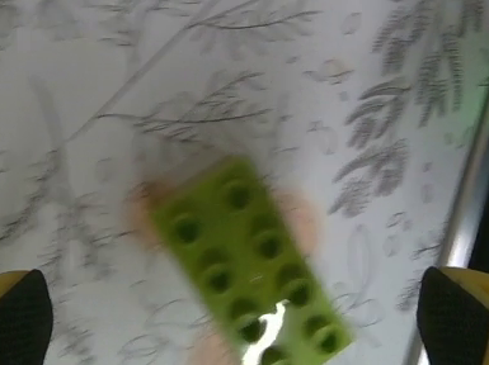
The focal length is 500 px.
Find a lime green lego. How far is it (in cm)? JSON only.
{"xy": [226, 235], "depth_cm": 13.5}
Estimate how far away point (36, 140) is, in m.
0.146
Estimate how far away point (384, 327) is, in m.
0.164
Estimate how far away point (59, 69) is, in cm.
14.7
